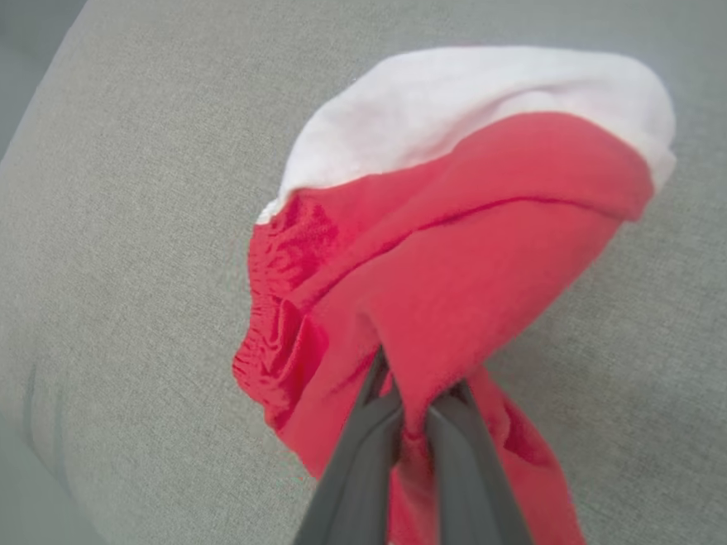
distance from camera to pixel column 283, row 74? roughly 30.0 cm
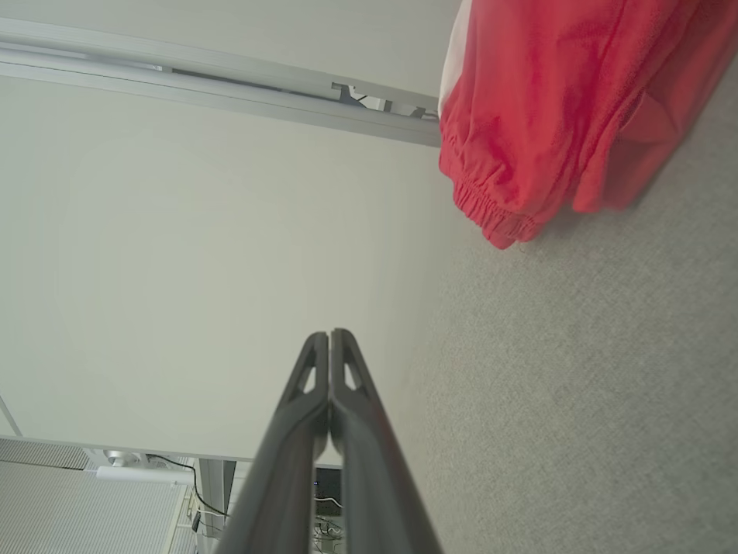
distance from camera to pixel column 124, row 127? roughly 58.8 cm
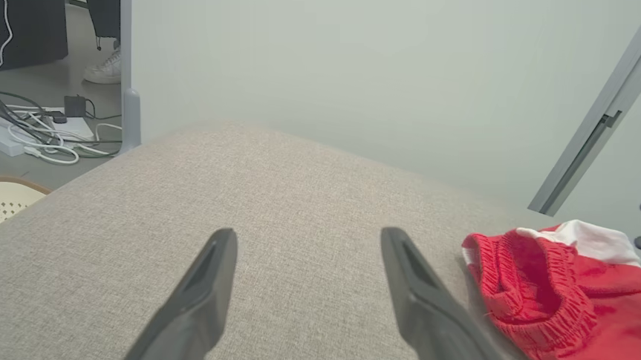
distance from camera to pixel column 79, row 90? roughly 149.9 cm
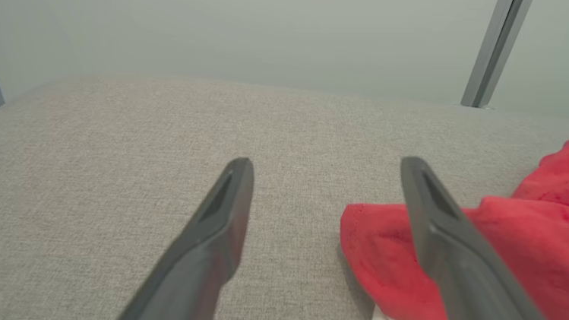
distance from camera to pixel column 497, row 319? roughly 5.8 cm
